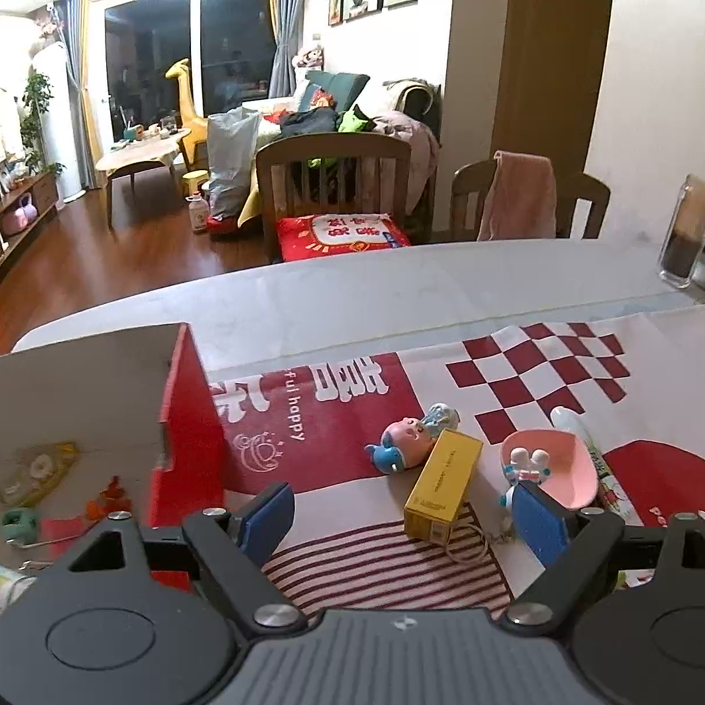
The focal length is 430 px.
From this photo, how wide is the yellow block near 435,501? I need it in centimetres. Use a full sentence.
The estimated width of the yellow block near 435,501 is 2.9 centimeters.
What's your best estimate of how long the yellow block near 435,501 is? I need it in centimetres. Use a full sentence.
The maximum extent of the yellow block near 435,501 is roughly 7.5 centimeters.
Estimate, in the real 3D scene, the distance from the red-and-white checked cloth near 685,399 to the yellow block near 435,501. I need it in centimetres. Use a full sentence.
The estimated distance from the yellow block near 435,501 to the red-and-white checked cloth near 685,399 is 30.1 centimeters.
